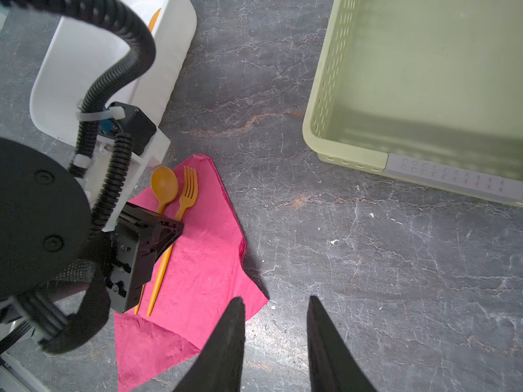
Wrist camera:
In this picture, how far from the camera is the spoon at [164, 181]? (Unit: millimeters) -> approx. 275 mm
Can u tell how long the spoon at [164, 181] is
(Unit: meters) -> approx. 0.049 m
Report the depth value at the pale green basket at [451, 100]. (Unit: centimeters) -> approx. 22.5 cm
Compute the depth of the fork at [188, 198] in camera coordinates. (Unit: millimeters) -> approx. 277 mm
